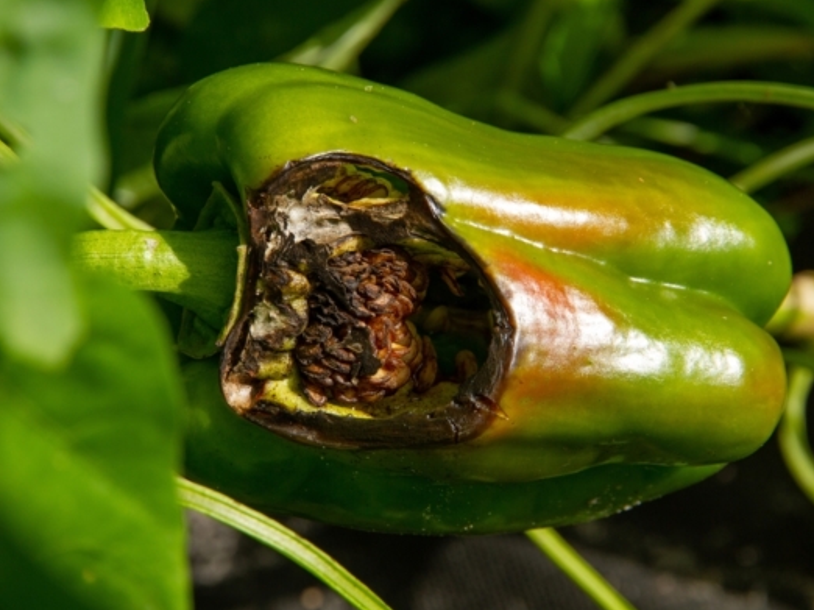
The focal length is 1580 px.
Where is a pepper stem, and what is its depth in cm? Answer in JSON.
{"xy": [167, 265], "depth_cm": 26.2}
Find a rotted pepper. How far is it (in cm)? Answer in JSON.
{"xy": [463, 312], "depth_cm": 27.5}
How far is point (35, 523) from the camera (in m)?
0.21
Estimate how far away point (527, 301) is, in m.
0.25
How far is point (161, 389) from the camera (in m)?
0.21
